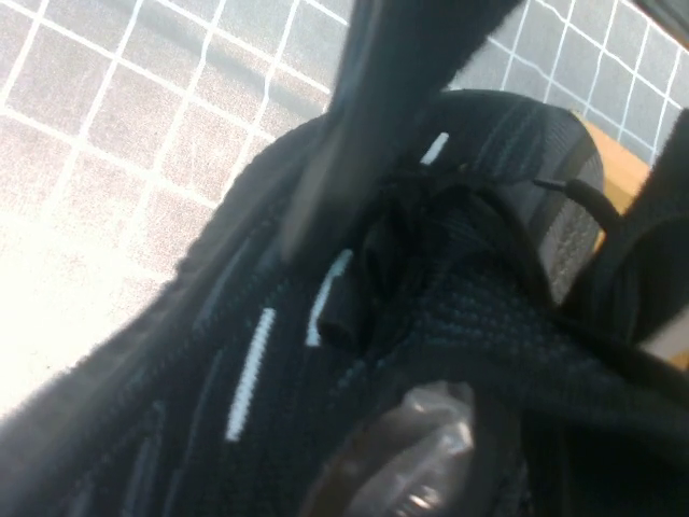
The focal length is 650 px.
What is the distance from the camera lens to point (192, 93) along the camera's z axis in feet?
1.174

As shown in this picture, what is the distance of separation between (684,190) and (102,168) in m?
0.280

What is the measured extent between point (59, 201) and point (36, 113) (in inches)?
1.75

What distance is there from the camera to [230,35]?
1.212 ft

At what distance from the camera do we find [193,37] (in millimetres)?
359

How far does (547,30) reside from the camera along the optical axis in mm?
486

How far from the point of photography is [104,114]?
0.337 m

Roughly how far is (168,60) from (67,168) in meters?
0.080

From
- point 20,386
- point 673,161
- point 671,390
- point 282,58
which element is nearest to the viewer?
point 671,390

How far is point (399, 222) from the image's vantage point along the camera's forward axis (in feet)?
0.382

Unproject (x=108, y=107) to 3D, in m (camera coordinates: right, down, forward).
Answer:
(-0.118, -0.082, 0.338)

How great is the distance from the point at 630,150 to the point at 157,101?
0.376 meters

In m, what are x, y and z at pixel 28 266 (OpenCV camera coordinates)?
(-0.151, 0.000, 0.321)

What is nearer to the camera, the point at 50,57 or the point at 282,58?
the point at 50,57

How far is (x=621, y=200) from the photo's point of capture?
366mm

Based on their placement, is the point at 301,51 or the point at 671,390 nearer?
the point at 671,390

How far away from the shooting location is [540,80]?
0.482 meters

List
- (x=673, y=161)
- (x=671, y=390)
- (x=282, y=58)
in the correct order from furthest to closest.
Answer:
(x=282, y=58) → (x=673, y=161) → (x=671, y=390)

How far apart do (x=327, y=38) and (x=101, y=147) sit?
0.153 meters

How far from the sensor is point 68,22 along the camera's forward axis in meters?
0.329

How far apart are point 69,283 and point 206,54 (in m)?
0.145

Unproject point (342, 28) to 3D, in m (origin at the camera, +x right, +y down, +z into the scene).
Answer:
(0.005, -0.147, 0.404)

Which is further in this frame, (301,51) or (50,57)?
(301,51)
